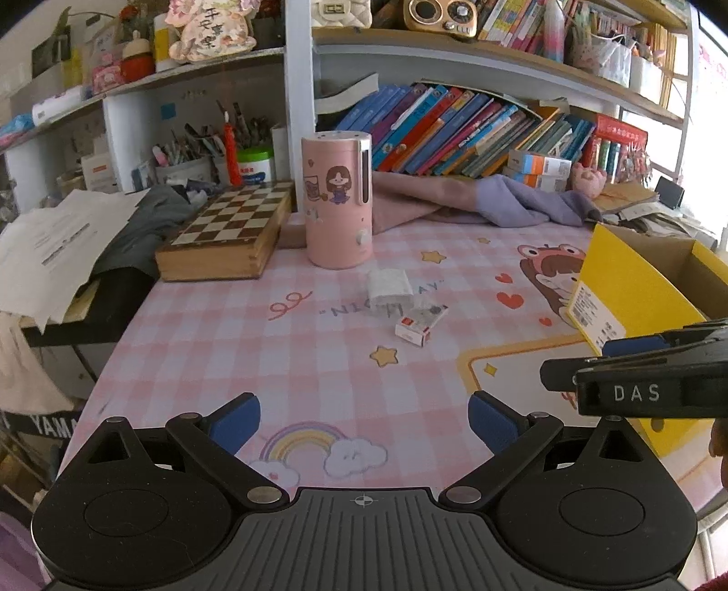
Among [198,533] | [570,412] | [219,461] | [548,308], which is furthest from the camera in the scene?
[548,308]

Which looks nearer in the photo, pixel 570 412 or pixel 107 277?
pixel 570 412

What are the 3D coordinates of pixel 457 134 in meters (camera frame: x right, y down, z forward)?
(0.186, -0.364, 0.602)

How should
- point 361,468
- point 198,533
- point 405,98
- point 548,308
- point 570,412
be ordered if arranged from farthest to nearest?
point 405,98 → point 548,308 → point 570,412 → point 361,468 → point 198,533

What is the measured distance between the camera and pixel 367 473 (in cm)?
21.8

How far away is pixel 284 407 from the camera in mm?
262

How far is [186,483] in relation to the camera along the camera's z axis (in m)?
0.058

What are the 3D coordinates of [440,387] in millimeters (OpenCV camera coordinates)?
(63, 63, 280)

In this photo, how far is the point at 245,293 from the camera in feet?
1.268

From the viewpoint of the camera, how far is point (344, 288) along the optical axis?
1.296 ft

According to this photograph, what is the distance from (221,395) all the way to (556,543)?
27.7 centimetres

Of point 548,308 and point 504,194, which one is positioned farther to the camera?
point 504,194

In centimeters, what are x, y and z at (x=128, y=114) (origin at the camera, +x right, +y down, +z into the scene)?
(-53.0, -44.7, 52.3)

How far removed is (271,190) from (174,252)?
238mm

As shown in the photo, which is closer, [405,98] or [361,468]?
[361,468]

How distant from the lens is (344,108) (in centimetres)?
52.0

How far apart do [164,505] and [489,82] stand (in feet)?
3.107

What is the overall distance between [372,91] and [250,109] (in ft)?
1.151

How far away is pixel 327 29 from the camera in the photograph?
40.5cm

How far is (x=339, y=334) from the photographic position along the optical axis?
0.332 m

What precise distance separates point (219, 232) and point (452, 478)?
1.292 feet

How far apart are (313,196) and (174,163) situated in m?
0.493

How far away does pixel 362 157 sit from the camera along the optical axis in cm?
34.9
